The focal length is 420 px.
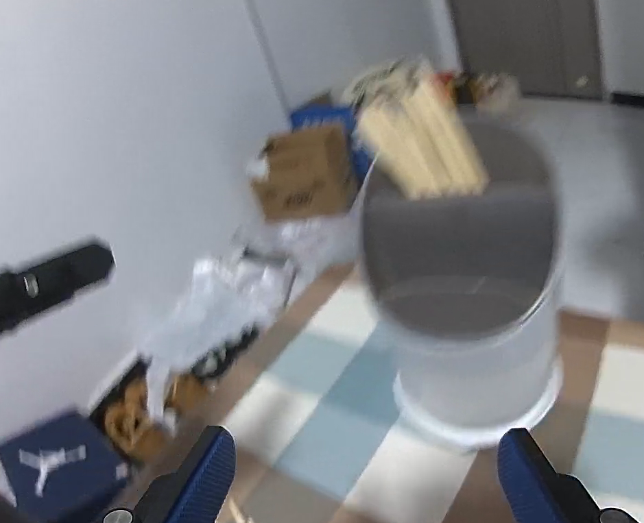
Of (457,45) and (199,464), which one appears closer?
(199,464)

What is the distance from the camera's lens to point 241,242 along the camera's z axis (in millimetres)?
1252

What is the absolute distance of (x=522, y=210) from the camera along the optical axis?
0.199 metres

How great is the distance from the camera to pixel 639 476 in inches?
6.72

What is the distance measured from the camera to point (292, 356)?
355 millimetres

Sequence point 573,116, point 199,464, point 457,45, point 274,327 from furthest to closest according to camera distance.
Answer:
point 457,45 > point 573,116 > point 274,327 > point 199,464

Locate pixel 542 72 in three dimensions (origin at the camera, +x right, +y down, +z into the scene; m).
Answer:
(1.195, -1.124, 1.990)

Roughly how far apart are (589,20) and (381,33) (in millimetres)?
1121

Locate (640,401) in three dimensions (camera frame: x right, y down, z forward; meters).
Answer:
(0.210, 0.087, 0.210)

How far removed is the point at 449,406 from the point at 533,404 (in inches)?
2.12

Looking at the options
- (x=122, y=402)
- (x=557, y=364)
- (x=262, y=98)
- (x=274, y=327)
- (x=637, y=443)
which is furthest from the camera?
(x=262, y=98)

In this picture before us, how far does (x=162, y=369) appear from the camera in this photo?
0.853m

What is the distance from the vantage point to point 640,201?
3.407 feet

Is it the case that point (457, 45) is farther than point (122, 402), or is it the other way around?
point (457, 45)

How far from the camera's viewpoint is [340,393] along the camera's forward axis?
0.306m

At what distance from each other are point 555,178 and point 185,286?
3.534 feet

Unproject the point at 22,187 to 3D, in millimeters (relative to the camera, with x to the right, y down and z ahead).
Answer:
(-665, -188, 756)

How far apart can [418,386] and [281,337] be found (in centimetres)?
17.7

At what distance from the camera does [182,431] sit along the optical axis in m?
0.318

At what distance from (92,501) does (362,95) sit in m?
1.387

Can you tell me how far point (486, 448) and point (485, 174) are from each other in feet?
0.552

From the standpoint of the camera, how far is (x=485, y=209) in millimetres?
209

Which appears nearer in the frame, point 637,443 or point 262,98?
point 637,443
